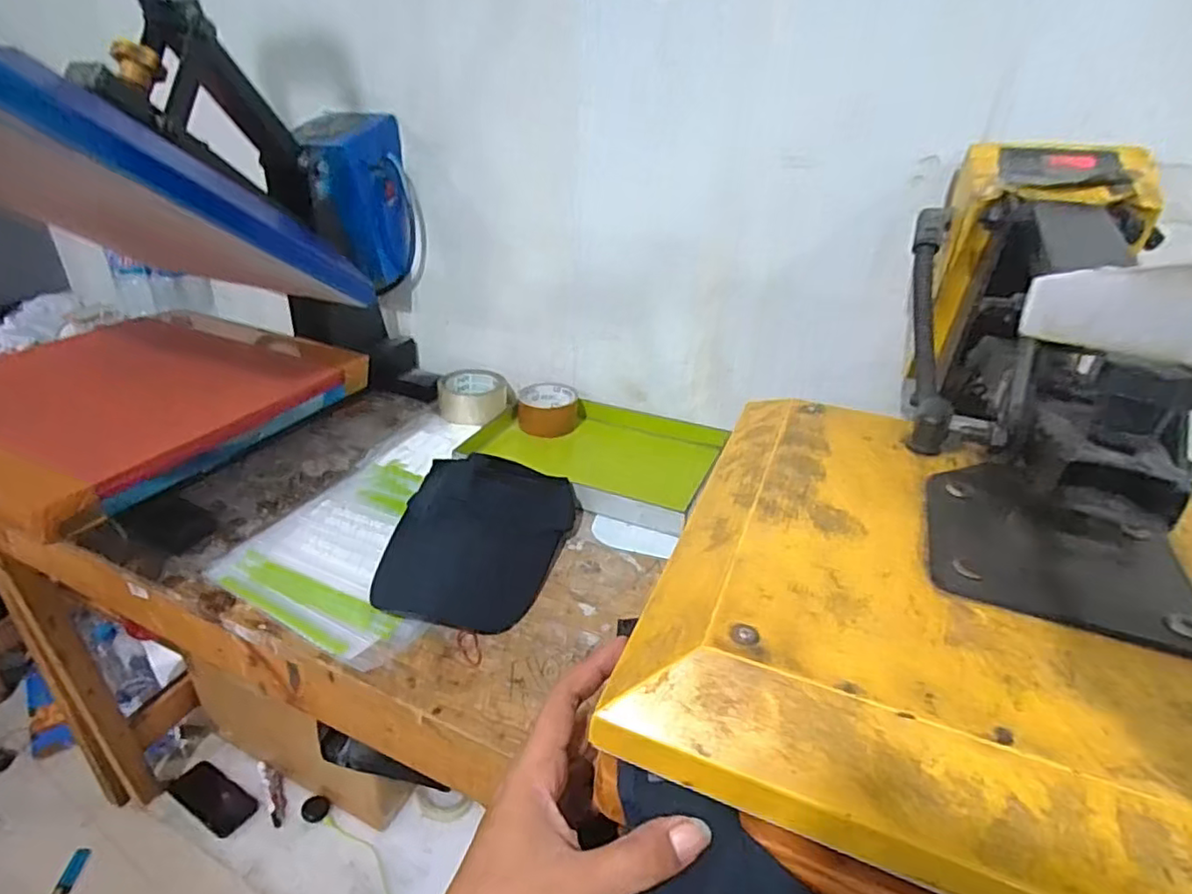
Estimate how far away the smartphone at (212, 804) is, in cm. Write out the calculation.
Edges: (183, 773), (242, 824)
Real span across the view ≈ 14.7 cm
Apparent span = √((242 − 183)² + (824 − 773)²) = 78 px
Focal length ≈ 650 px
Depth = focal length × real span ÷ apparent span = 650 × 14.7 ÷ 78 = 122.5 cm
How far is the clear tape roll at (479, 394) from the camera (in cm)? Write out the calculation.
Edges: (437, 397), (512, 397)
Real span across the view ≈ 11.2 cm
Apparent span = 512 − 437 = 75 px
Depth = focal length × real span ÷ apparent span = 650 × 11.2 ÷ 75 = 97.1 cm
